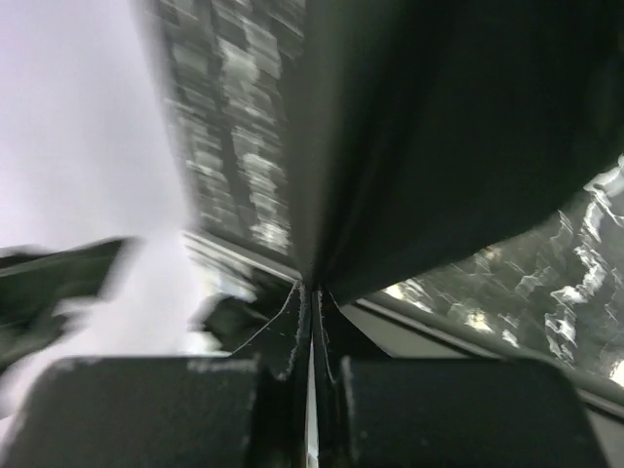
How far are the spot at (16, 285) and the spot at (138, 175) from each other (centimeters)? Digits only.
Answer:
51.1
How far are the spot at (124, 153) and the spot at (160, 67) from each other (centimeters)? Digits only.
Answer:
17.6
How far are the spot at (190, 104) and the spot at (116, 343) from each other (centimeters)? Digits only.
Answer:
51.7
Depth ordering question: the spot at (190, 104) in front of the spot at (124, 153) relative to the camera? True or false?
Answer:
true
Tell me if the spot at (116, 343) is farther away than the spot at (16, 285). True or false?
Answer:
true
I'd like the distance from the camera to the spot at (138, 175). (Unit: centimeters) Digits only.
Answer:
73.3
